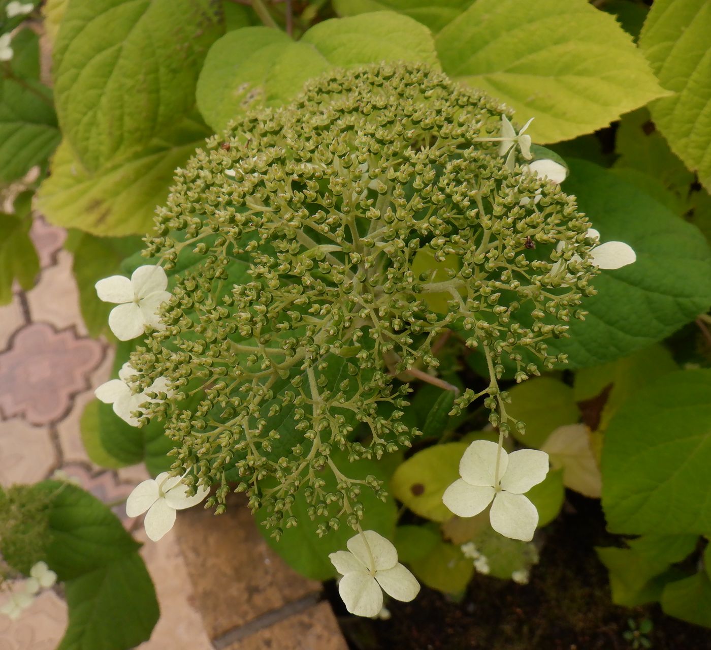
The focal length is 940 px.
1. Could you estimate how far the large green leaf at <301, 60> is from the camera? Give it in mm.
about 297 mm
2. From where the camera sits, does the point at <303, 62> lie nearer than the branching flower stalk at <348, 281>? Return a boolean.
false
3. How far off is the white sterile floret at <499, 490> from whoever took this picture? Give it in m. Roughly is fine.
about 0.24 m
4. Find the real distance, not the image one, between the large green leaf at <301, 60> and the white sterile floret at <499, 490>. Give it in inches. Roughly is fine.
about 6 in
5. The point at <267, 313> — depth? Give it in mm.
about 237 mm
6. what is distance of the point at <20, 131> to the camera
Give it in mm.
about 428 mm
